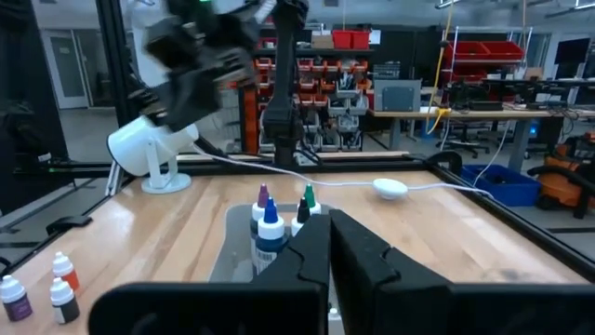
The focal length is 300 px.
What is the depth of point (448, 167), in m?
0.761
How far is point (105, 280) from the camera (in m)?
0.370
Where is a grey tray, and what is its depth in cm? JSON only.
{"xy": [232, 269], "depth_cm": 37.3}
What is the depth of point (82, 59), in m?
4.203
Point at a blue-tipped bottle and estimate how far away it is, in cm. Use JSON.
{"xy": [271, 240], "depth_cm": 30.5}
